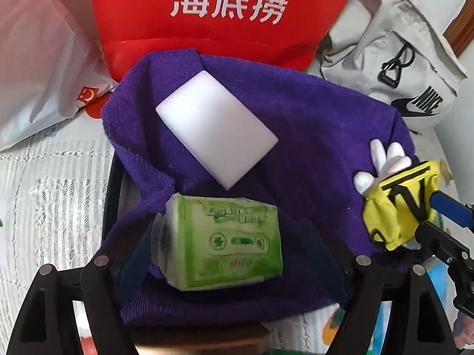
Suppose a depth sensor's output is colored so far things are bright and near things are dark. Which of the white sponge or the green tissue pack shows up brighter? The white sponge
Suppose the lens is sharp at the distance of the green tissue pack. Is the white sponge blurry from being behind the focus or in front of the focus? Behind the focus
